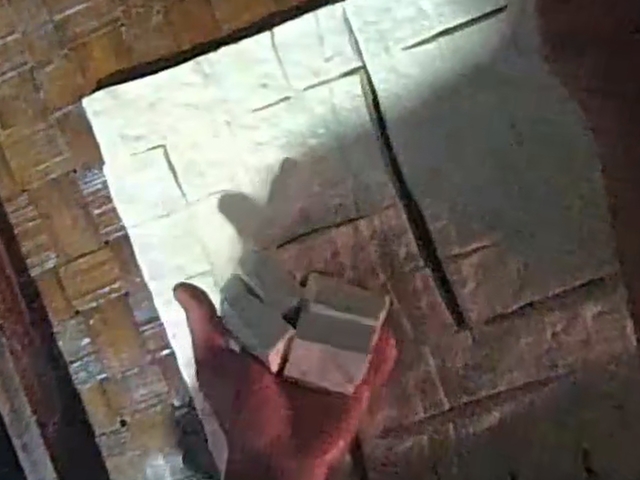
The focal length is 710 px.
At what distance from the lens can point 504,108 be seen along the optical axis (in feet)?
1.636

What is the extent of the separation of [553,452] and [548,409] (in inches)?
1.26

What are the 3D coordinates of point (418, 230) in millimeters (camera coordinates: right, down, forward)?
(70, -8, 517)

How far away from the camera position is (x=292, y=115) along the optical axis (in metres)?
0.506

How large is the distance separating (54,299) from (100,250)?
53 mm

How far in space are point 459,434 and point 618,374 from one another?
119 millimetres

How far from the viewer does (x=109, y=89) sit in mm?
503

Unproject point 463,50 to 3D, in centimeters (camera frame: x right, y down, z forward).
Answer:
(10.0, -13.3, 49.5)

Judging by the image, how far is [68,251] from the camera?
54.7 cm

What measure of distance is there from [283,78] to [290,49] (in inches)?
0.82

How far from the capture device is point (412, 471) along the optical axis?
536 mm

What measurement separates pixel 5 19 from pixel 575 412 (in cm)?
51.6

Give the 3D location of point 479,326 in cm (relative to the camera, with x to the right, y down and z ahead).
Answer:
(11.3, 6.1, 51.9)

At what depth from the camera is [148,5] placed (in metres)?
0.516

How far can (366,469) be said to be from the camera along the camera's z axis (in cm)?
53.4

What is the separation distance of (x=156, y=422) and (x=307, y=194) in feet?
0.720

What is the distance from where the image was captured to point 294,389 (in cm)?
45.1

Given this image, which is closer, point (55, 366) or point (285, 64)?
point (285, 64)

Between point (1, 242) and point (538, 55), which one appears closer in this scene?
point (538, 55)

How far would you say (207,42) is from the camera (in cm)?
50.4
